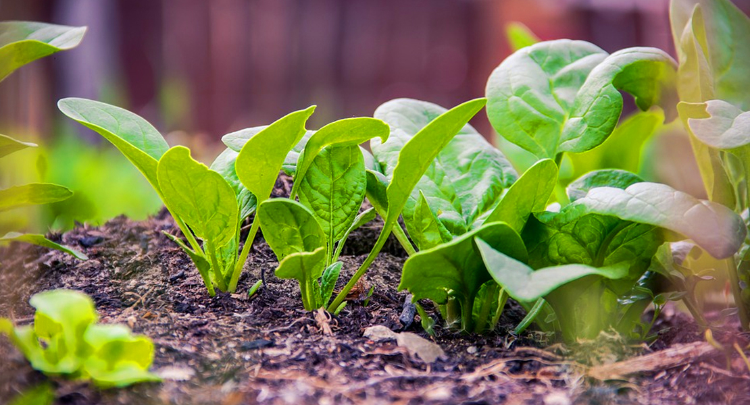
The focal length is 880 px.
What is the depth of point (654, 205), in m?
0.325
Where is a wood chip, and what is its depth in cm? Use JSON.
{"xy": [654, 361], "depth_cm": 34.0}
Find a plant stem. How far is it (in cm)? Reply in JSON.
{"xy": [362, 267], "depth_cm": 37.1}
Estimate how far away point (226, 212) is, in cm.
35.8
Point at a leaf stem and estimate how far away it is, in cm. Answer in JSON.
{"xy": [245, 256], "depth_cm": 37.8}
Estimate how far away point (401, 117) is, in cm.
41.3
